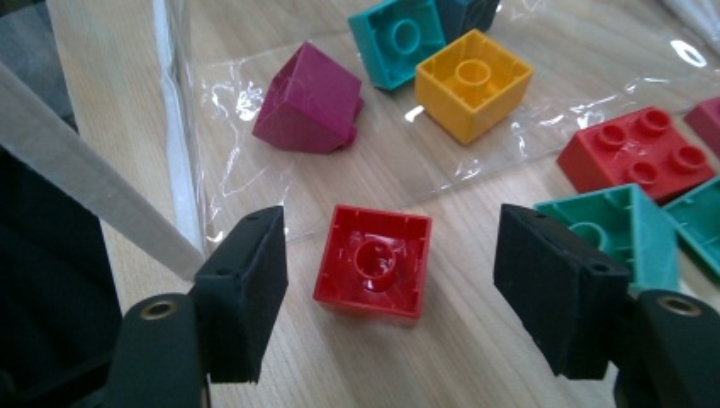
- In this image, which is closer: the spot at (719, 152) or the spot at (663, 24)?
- The spot at (719, 152).
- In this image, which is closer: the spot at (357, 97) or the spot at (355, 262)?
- The spot at (355, 262).
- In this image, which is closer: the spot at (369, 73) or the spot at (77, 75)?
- The spot at (369, 73).
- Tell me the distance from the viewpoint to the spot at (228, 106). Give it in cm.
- 17.4 centimeters from the camera.
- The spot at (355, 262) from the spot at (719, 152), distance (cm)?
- I get 14.5 centimeters.
